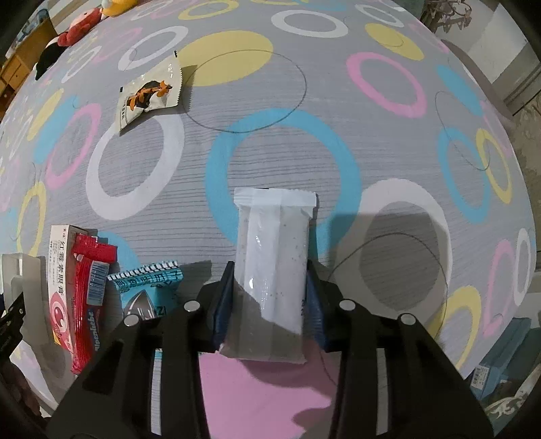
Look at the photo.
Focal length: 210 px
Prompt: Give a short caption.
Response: Gripper over packets on a circle-patterned cloth

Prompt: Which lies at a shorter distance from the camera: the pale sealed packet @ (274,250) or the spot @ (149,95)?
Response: the pale sealed packet

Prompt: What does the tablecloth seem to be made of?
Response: It looks like woven fabric with a printed pattern.

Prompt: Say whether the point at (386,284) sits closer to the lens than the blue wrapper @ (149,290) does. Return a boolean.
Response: false

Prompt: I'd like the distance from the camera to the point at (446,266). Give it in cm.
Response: approx. 11.8 cm

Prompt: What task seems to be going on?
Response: Picking up a silvery packet

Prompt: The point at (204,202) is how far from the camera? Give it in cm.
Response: approx. 12.7 cm

